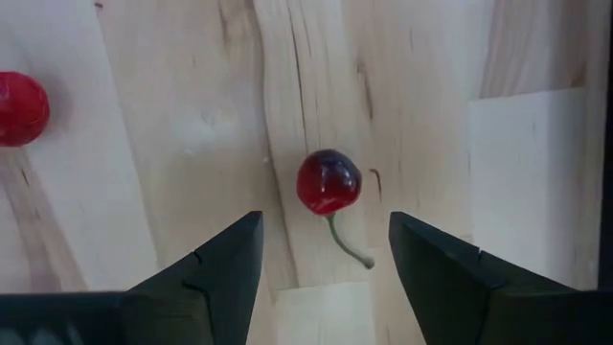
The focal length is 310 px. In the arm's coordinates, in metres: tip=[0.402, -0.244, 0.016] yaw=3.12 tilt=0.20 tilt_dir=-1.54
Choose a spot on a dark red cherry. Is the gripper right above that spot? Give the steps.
Dark red cherry: pixel (328, 182)
Where the gripper would land: (331, 211)
Offset right in the picture ≈ -0.002 m
Offset up in the picture ≈ 0.015 m
Picture right, in the arm's axes = (cos(yaw), sin(yaw)) = (cos(3.12), sin(3.12)) = (-1.000, 0.022)
Picture up, in the arm's axes = (-sin(yaw), cos(yaw)) = (-0.022, -1.000)
Move = offset right × picture right + offset up × picture up = -0.002 × (-1.000, 0.022) + 0.015 × (-0.022, -1.000) = (0.002, -0.015) m
New position = tip + move = (0.402, -0.244) + (0.002, -0.015) = (0.404, -0.259) m
Distance to move = √(0.002² + (-0.015)²) = 0.015 m
Lined up (within 0.02 m)? 0.015 < 0.02, so yes
